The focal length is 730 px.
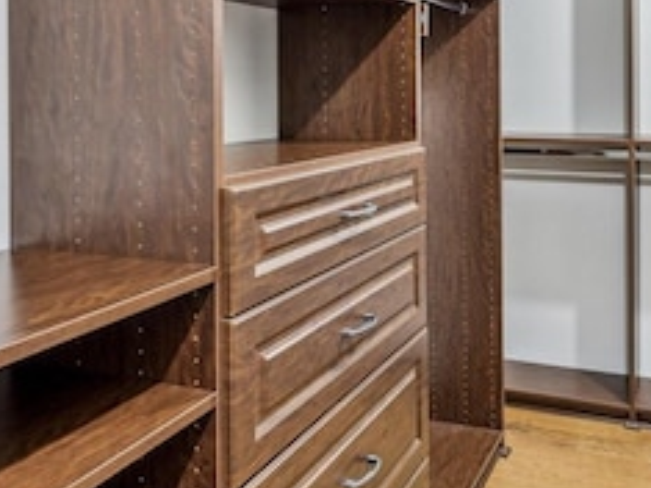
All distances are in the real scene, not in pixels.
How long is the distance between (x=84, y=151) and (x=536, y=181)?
8.00ft

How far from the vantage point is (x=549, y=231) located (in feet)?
10.6

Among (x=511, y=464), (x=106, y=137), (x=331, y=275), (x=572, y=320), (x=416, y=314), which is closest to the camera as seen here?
(x=106, y=137)

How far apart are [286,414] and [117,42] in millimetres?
649

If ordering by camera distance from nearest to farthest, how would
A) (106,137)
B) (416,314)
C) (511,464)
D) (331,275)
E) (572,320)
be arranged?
(106,137) → (331,275) → (416,314) → (511,464) → (572,320)

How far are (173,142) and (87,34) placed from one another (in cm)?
22

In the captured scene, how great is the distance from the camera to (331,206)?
1.36 m

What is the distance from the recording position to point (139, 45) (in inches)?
42.6

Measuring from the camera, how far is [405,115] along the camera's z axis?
5.82 ft

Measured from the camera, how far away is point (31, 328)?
0.85 meters

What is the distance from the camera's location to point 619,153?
2.79m

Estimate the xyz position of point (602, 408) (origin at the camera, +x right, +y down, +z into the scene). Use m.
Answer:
(1.11, 0.64, 2.94)

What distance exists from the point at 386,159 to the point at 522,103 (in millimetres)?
1843

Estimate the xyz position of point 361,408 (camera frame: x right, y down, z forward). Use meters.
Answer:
(0.09, 0.32, 1.56)

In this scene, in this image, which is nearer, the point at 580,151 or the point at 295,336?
the point at 295,336

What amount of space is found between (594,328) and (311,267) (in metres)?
2.27

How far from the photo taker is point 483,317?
2675 mm

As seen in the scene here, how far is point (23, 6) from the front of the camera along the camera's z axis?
116 centimetres

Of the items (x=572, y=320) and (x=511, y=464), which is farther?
(x=572, y=320)

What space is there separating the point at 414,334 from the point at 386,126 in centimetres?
51

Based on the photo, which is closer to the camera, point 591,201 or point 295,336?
point 295,336

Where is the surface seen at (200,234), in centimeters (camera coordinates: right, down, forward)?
(-17, -2, 110)

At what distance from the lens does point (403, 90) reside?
1768 mm
